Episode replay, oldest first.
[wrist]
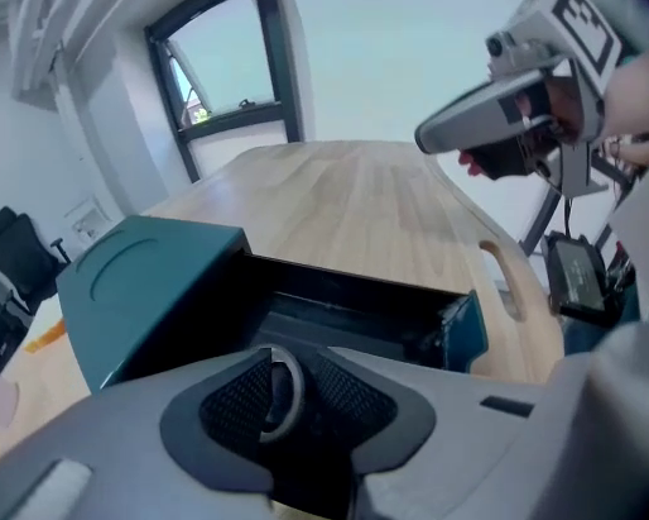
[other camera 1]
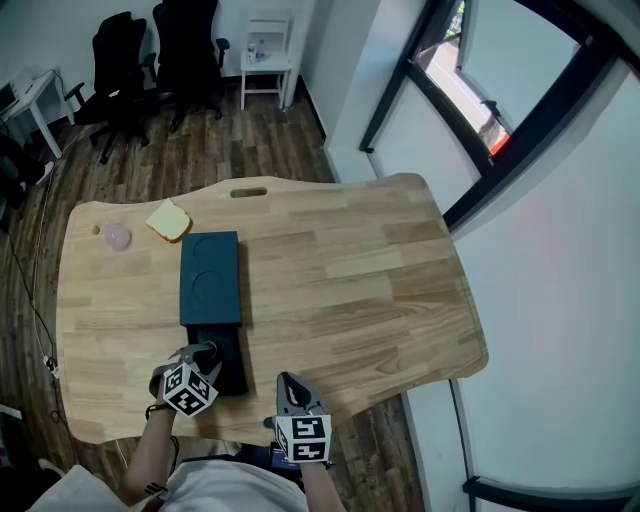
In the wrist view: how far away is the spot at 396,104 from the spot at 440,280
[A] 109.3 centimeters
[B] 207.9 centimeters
A
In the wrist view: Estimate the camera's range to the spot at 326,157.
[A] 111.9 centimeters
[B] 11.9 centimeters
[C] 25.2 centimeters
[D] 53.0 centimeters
D
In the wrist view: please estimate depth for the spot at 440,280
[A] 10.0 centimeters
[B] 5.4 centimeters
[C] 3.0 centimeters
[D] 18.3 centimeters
D
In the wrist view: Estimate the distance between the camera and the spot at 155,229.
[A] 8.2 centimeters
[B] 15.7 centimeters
B
